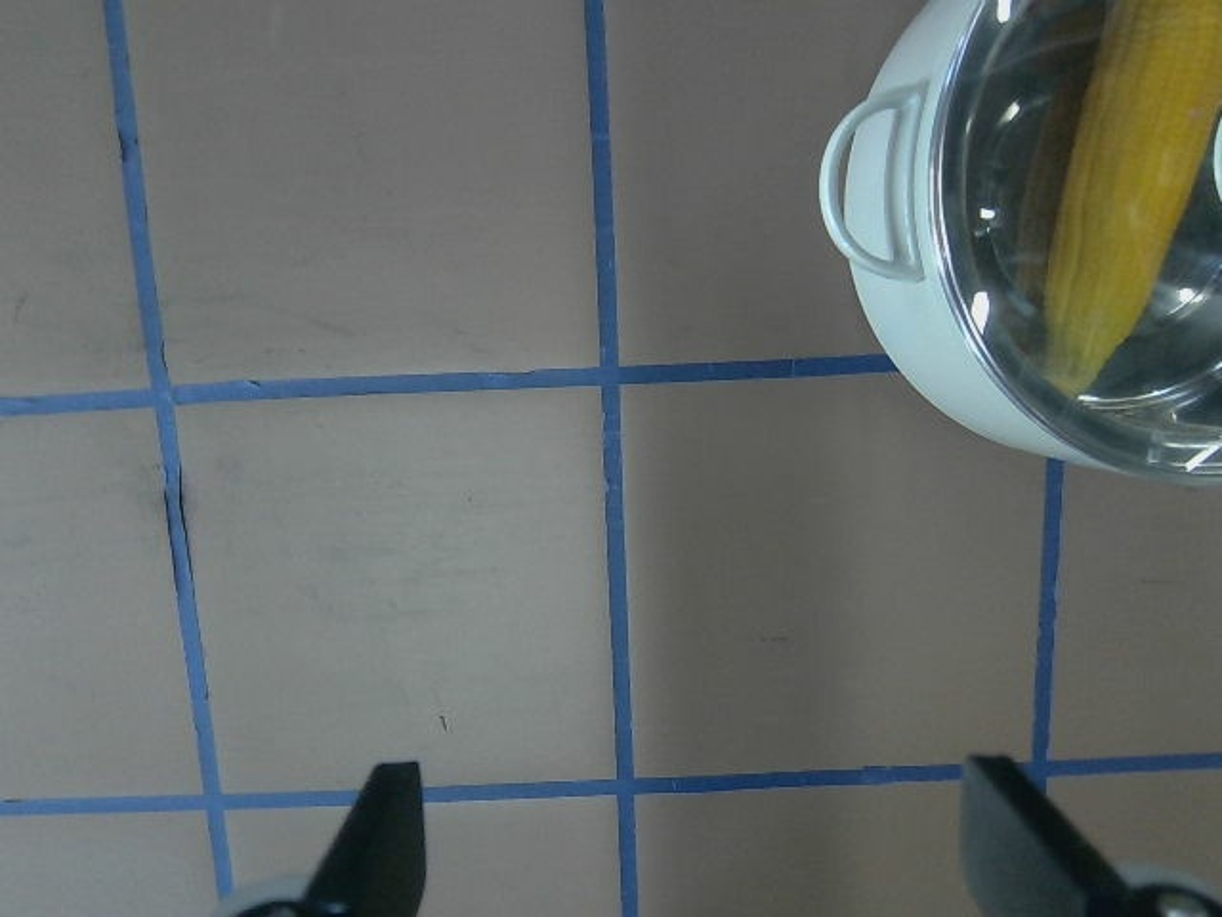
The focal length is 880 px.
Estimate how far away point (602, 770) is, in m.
0.51
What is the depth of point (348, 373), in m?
0.47
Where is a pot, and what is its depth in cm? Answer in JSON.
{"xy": [957, 144], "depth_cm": 32.9}
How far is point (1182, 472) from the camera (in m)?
0.35
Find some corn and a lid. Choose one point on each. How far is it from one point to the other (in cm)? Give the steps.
Corn: at (1152, 104), depth ≈ 36.2 cm
Lid: at (1075, 176), depth ≈ 38.6 cm
Difference across the image ≈ 3.0 cm
Depth difference = 38.6 - 36.2 = 2.4 cm
Total distance = √(difference across the image² + depth difference²) = √(3.0² + 2.4²) = 3.8 cm
